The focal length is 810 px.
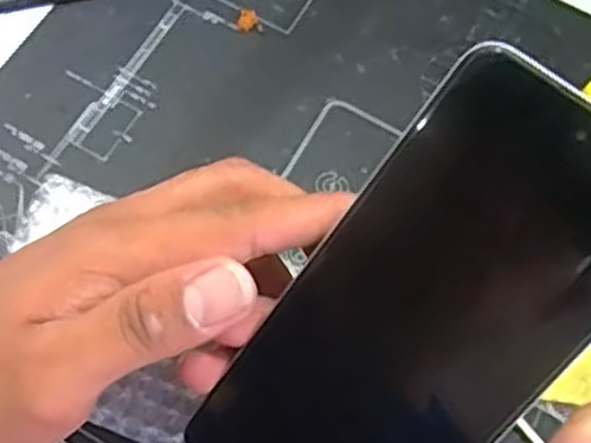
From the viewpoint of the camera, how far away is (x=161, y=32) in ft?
1.345

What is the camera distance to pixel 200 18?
0.418m

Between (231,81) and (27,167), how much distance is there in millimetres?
108

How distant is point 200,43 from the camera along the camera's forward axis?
1.349 feet

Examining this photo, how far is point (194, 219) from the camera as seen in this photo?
251 millimetres

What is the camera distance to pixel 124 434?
316 mm

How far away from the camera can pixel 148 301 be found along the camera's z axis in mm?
223

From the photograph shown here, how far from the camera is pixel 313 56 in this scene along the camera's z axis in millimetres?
417

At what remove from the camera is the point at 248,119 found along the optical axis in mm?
393

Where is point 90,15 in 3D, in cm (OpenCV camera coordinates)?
(-10.4, -10.3, 40.3)

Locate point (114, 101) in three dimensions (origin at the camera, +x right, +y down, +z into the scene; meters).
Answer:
(-0.088, -0.058, 0.386)

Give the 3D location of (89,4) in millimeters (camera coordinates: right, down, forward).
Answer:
(-105, -110, 406)

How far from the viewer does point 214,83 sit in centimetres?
40.0
